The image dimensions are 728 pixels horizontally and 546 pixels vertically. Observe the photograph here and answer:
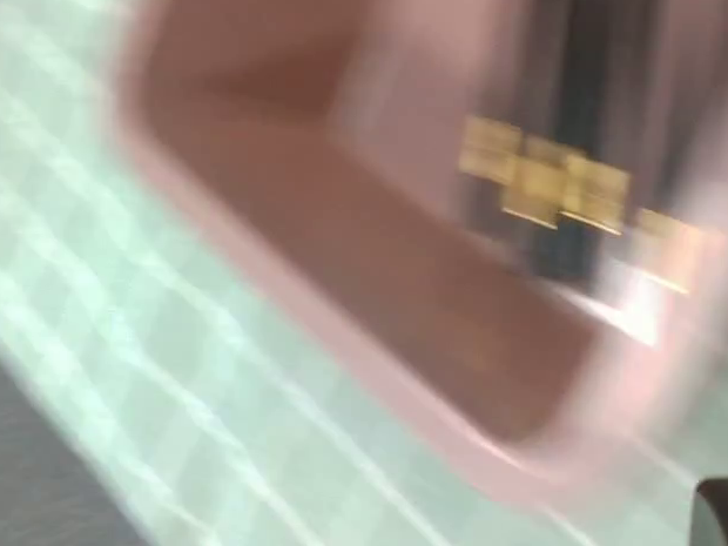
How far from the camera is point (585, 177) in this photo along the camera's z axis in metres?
0.348

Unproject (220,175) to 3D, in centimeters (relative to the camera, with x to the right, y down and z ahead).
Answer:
(-4.7, -3.2, 35.2)

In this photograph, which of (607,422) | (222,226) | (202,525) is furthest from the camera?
(202,525)

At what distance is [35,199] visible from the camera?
1.788 feet

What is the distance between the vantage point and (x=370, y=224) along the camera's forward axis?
1.175 ft

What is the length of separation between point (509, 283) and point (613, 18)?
0.304 ft

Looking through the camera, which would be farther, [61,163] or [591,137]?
[61,163]

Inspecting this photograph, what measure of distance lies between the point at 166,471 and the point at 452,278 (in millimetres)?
193

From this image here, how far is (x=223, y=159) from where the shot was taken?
363mm

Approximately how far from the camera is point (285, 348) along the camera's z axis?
42.8 centimetres

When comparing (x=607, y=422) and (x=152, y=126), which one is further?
(x=152, y=126)

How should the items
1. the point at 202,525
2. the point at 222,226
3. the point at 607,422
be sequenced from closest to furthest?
the point at 607,422
the point at 222,226
the point at 202,525

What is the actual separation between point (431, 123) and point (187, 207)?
0.100 meters

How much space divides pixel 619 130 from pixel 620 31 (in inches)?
1.29

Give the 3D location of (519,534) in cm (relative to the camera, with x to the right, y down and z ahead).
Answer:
(5.2, 8.7, 35.3)

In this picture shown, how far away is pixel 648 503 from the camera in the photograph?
0.325m

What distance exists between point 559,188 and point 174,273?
195 mm

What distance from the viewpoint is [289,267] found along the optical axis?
30.4 cm

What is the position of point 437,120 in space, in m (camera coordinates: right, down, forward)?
(0.027, -0.056, 0.390)

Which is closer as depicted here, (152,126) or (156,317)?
(152,126)

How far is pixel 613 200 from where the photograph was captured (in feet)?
1.115

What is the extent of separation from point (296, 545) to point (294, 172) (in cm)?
14.9

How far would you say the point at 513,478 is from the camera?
0.237 m
